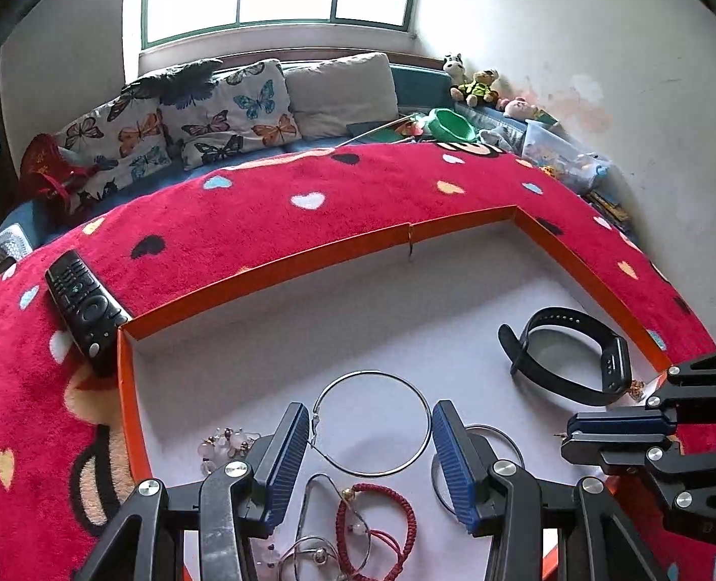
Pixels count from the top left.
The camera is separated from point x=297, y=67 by one hundred twenty-six centimetres.
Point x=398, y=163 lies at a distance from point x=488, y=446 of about thirty-three centimetres.
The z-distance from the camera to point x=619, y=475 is eight centimetres.
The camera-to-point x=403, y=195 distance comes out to twenty-nine centimetres.
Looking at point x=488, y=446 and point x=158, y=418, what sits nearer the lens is point x=488, y=446.
